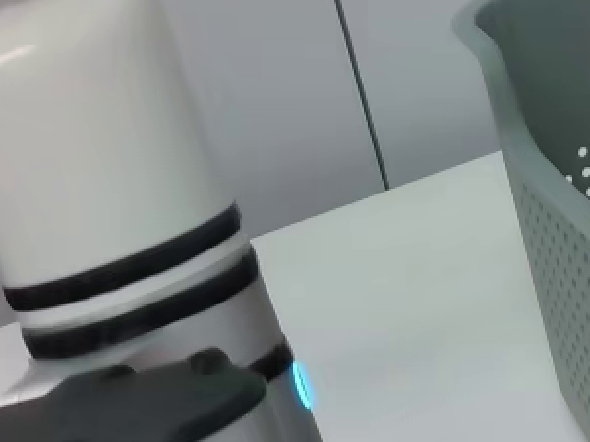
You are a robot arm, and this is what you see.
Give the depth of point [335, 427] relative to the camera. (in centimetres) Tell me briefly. 59.7cm or so.
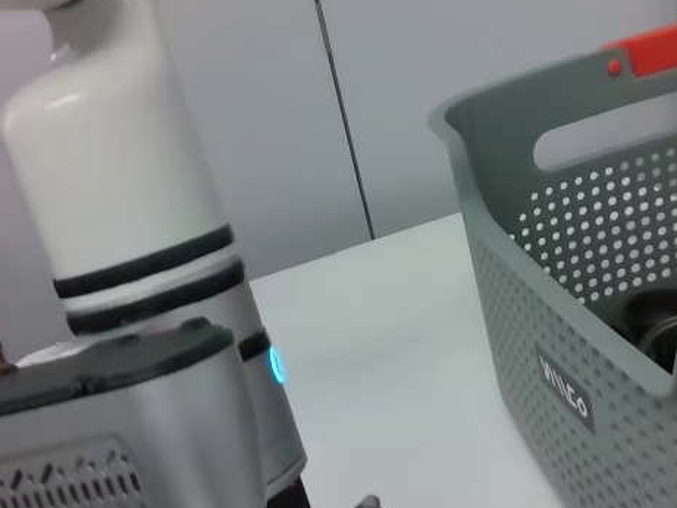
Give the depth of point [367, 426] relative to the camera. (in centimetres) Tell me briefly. 57.8cm or so.
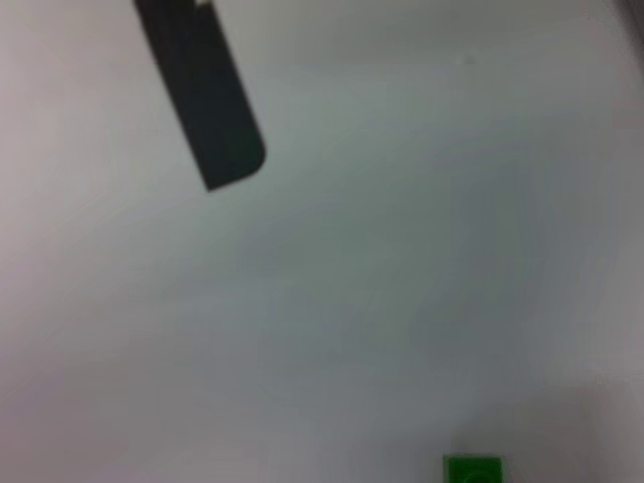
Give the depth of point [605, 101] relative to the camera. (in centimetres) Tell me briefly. 23.3cm or so.
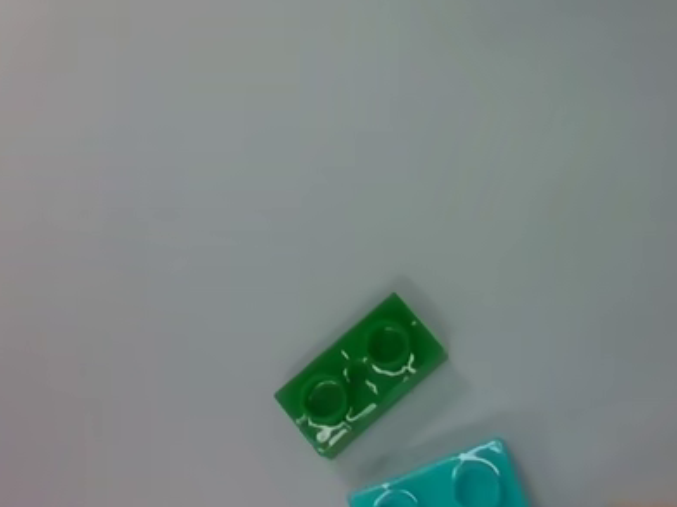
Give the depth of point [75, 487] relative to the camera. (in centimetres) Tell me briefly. 21.8cm or so.
